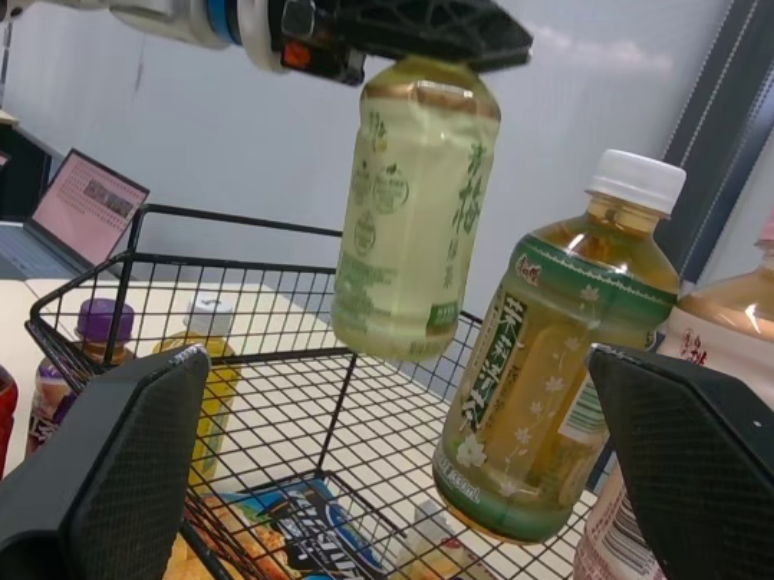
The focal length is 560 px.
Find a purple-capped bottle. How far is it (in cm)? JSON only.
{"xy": [55, 396], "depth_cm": 32.1}
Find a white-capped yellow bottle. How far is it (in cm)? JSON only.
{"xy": [431, 114], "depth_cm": 21.8}
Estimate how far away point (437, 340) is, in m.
0.259
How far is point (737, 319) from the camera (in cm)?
16.9
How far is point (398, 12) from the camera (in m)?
0.232
